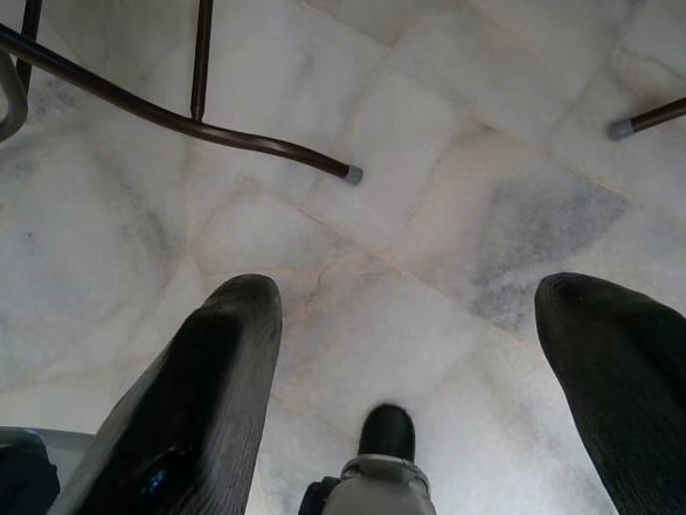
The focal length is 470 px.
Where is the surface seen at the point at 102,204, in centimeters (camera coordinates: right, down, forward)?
(-39.1, -8.5, 76.5)

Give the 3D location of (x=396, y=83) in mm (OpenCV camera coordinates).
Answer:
(85, -273, 738)

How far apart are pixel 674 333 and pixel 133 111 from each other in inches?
23.77

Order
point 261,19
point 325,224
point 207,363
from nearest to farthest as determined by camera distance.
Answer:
point 207,363, point 325,224, point 261,19

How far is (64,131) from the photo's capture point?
2.668 feet

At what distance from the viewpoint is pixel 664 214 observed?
643mm

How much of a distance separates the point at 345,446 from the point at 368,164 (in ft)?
1.334

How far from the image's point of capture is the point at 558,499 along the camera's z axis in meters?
0.590

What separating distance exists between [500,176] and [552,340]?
63.3 cm

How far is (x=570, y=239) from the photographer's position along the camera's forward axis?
65.1cm

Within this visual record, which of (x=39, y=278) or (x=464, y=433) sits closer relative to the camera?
(x=464, y=433)

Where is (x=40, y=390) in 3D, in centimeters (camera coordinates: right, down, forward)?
(-45.9, 20.2, 71.2)

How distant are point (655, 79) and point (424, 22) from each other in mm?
356

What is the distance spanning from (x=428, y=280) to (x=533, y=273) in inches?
5.67

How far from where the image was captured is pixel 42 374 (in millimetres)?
717

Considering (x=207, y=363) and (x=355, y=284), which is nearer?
(x=207, y=363)

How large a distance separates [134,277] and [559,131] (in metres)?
0.676

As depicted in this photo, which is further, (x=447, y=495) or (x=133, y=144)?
(x=133, y=144)

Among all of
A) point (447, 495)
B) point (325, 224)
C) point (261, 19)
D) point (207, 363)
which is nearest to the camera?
point (207, 363)

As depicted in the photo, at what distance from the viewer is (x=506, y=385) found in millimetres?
623

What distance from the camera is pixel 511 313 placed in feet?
2.101

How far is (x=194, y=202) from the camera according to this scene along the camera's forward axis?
740 millimetres

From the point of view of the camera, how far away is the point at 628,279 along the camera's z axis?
0.632 meters
